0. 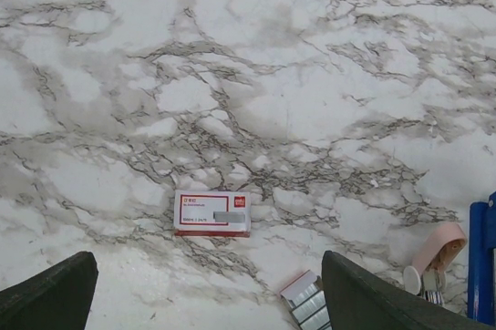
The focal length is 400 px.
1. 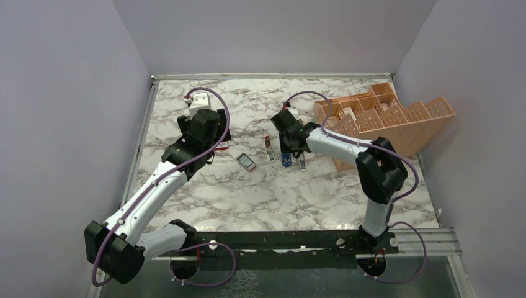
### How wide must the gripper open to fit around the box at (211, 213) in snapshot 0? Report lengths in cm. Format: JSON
{"answer_cm": 3.9}

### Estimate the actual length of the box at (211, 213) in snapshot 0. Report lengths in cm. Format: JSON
{"answer_cm": 6.6}

